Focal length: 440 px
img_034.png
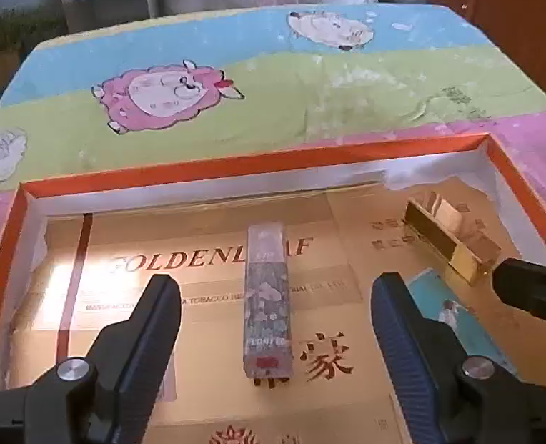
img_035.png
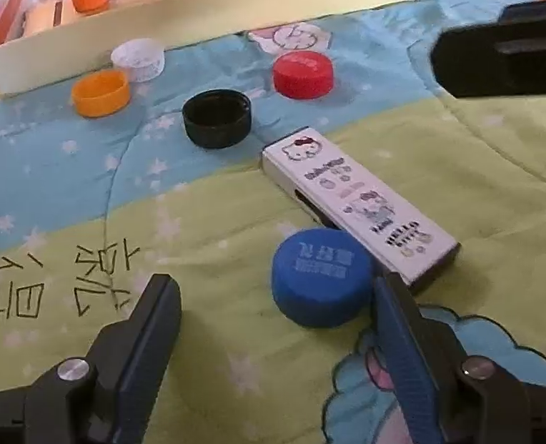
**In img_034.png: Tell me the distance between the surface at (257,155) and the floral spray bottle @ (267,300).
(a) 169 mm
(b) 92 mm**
(b)

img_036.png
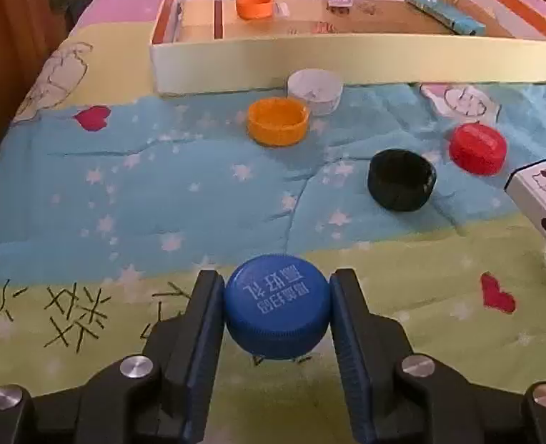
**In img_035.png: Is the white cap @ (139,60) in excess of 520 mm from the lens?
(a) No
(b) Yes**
(a)

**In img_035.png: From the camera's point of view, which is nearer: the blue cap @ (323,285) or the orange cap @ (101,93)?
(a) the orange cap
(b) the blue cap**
(b)

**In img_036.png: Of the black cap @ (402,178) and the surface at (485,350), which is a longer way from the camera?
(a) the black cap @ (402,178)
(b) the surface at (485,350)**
(a)

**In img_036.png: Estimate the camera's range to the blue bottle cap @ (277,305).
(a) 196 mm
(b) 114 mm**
(b)

